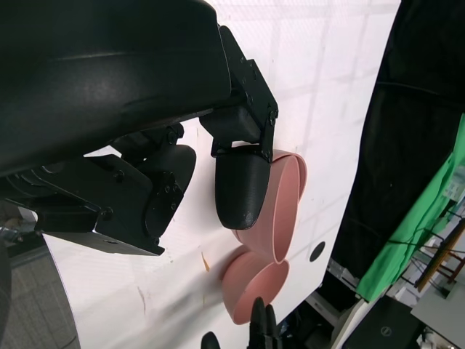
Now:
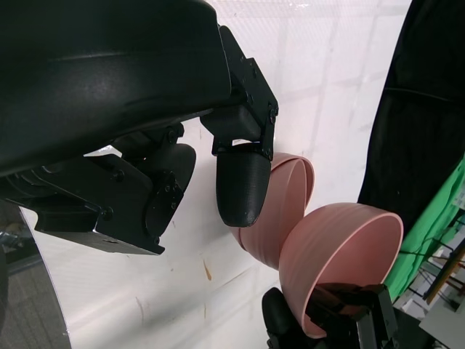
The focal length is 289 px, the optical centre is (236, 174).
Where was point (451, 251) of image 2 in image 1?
[442, 240]
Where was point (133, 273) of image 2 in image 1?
[135, 264]
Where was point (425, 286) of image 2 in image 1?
[417, 274]
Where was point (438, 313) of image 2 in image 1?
[429, 300]
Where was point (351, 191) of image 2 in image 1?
[344, 183]
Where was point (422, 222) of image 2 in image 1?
[413, 213]
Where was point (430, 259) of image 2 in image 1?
[422, 249]
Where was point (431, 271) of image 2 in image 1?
[423, 260]
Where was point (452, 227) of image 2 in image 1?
[443, 217]
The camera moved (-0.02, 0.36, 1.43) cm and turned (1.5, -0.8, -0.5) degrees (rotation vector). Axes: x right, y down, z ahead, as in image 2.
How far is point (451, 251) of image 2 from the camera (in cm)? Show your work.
In image 1: (442, 240)
Lens distortion: small
Without the rotation = (442, 240) rotated by (-1.5, 0.8, 0.5) degrees = (449, 251)
Shift in x = 449 − 451 = -2 px, too small to triangulate
Depth by eye ≈ 110.1 cm
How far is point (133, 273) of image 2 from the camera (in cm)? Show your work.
In image 1: (135, 264)
Lens distortion: small
Without the rotation = (135, 264) rotated by (-1.5, 0.8, 0.5) degrees = (138, 271)
Shift in x = 138 − 133 = 5 px, too small to triangulate
Depth by eye ≈ 30.1 cm
